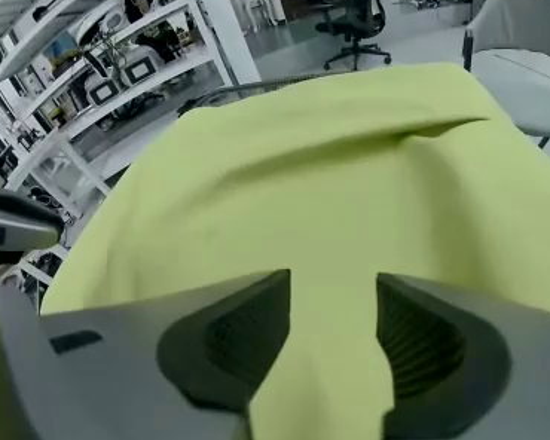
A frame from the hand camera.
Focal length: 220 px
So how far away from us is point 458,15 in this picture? 150.1 centimetres
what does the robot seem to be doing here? probably handling or spreading a cloth
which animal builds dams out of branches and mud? a beaver
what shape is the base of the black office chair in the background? star-shaped, with legs spreading out
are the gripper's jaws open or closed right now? open
